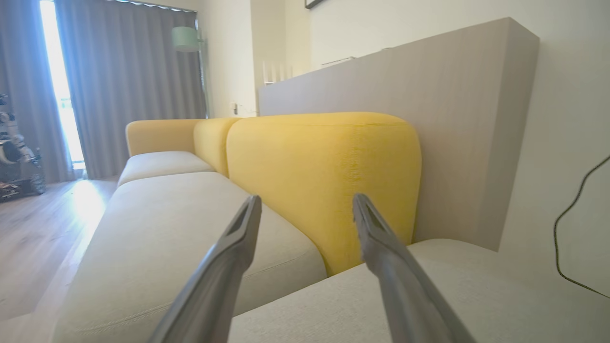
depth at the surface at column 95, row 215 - 1.7 m.
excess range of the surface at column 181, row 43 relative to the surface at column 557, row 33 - 2.0 m.
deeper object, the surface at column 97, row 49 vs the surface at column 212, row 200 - The surface at column 97, row 49.
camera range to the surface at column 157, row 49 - 2.9 m.
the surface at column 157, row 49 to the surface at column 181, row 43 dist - 0.6 m.
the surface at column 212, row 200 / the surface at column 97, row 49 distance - 3.1 m.
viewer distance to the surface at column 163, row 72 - 3.0 m.
